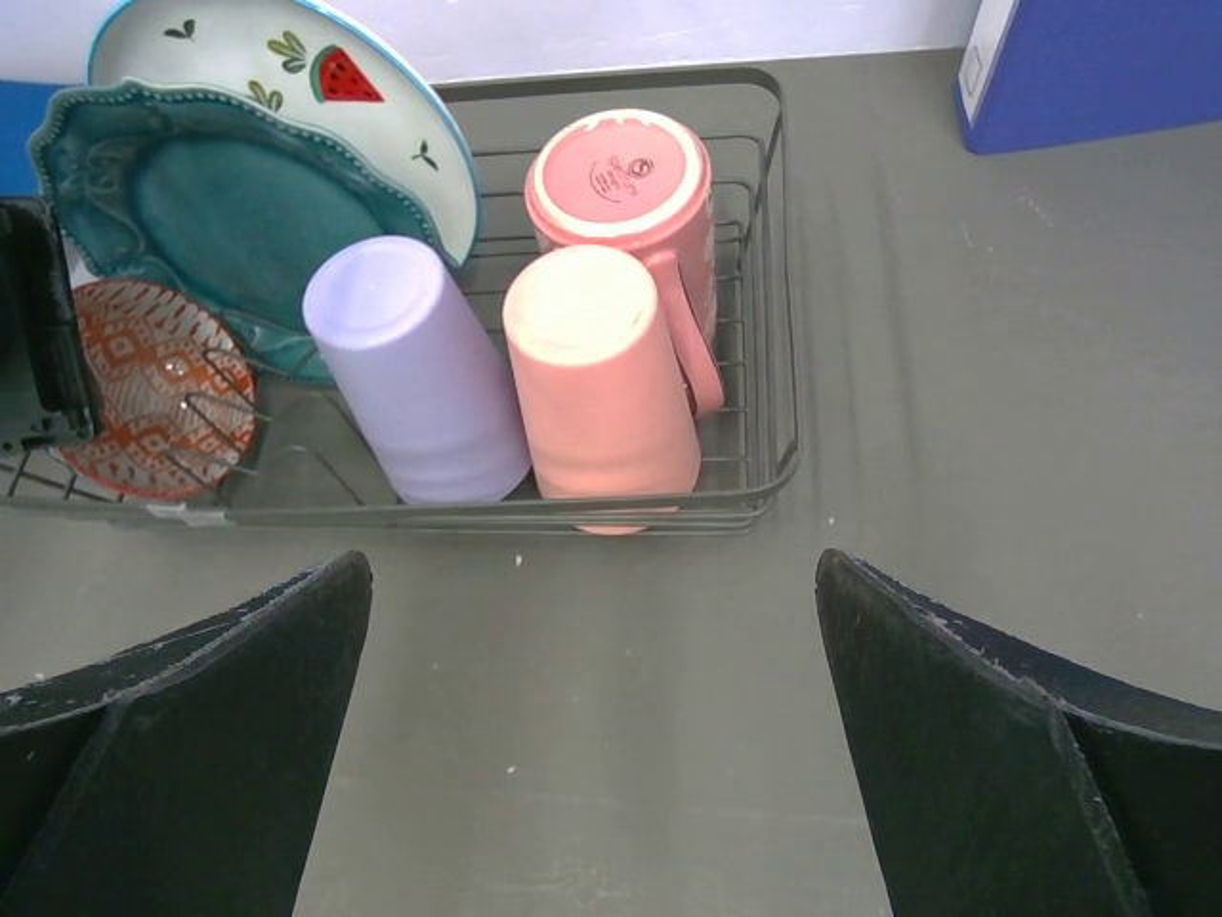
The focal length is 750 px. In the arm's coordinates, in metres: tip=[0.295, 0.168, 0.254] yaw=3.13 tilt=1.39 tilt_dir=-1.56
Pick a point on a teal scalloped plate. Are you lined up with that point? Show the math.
Teal scalloped plate: at (191, 211)
Going straight down, the gripper lands at: (671, 754)
Error right in the picture ≈ -0.218 m
Error up in the picture ≈ 0.236 m
Picture right, in the arm's axes = (cos(yaw), sin(yaw)) = (cos(3.13), sin(3.13)) = (-1.000, 0.012)
Picture up, in the arm's axes = (-sin(yaw), cos(yaw)) = (-0.012, -1.000)
Move = error right * picture right + error up * picture up = -0.218 * (-1.000, 0.012) + 0.236 * (-0.012, -1.000) = (0.215, -0.239) m
Target = tip + move = (0.295, 0.168) + (0.215, -0.239) = (0.510, -0.071) m
Length of the move = sqrt(0.215^2 + (-0.239)^2) = 0.321 m
Lined up (within 0.02 m)? 0.321 >= 0.02, so no
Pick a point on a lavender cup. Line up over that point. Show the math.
Lavender cup: at (411, 373)
Going straight down, the gripper lands at: (671, 754)
Error right in the picture ≈ -0.092 m
Error up in the picture ≈ 0.129 m
Picture right, in the arm's axes = (cos(yaw), sin(yaw)) = (cos(3.13), sin(3.13)) = (-1.000, 0.012)
Picture up, in the arm's axes = (-sin(yaw), cos(yaw)) = (-0.012, -1.000)
Move = error right * picture right + error up * picture up = -0.092 * (-1.000, 0.012) + 0.129 * (-0.012, -1.000) = (0.090, -0.130) m
Target = tip + move = (0.295, 0.168) + (0.090, -0.130) = (0.385, 0.038) m
Length of the move = sqrt(0.090^2 + (-0.130)^2) = 0.158 m
Already lined up (within 0.02 m)? 0.158 >= 0.02, so no
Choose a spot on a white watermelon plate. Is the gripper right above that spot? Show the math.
White watermelon plate: at (287, 67)
Going straight down, the gripper lands at: (671, 754)
Error right in the picture ≈ -0.165 m
Error up in the picture ≈ 0.298 m
Picture right, in the arm's axes = (cos(yaw), sin(yaw)) = (cos(3.13), sin(3.13)) = (-1.000, 0.012)
Picture up, in the arm's axes = (-sin(yaw), cos(yaw)) = (-0.012, -1.000)
Move = error right * picture right + error up * picture up = -0.165 * (-1.000, 0.012) + 0.298 * (-0.012, -1.000) = (0.161, -0.300) m
Target = tip + move = (0.295, 0.168) + (0.161, -0.300) = (0.456, -0.132) m
Length of the move = sqrt(0.161^2 + (-0.300)^2) = 0.340 m
Lined up (within 0.02 m)? 0.340 >= 0.02, so no
